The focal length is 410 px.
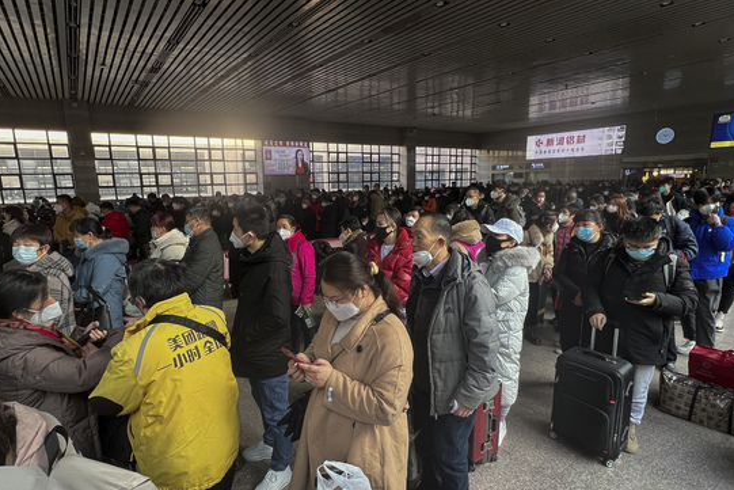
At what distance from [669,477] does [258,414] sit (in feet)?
10.2

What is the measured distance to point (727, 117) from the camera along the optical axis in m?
19.0

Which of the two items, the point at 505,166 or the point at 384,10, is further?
the point at 505,166

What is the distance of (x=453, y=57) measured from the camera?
35.1 ft

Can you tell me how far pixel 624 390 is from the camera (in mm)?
2877

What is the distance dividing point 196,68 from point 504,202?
8.34 meters

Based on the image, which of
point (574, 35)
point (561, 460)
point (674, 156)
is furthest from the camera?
point (674, 156)

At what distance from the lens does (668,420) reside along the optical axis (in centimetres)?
347

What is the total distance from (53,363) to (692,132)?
83.3ft

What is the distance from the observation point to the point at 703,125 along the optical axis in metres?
20.0

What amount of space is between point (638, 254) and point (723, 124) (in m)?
21.6

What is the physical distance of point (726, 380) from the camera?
3.46m

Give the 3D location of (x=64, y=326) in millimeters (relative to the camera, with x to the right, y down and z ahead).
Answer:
(-2487, 673, 3249)

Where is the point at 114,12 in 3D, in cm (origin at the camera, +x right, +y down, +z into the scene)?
(-435, -395, 723)

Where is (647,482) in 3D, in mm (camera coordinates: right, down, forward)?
(1851, 1579, 2725)

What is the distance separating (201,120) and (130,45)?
9.54m

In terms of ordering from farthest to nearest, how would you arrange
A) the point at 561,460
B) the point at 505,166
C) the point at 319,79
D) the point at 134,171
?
the point at 505,166 → the point at 134,171 → the point at 319,79 → the point at 561,460

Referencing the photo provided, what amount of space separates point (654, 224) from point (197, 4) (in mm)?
7324

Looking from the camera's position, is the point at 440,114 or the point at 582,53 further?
the point at 440,114

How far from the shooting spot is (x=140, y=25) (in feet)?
25.7

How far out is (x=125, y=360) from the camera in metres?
1.50

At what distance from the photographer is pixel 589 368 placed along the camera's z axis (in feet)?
9.73

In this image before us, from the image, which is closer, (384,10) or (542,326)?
(542,326)
